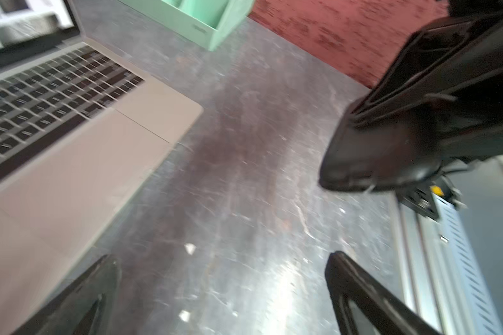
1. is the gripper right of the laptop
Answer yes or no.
Yes.
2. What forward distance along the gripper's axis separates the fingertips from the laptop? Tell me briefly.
0.147 m more.
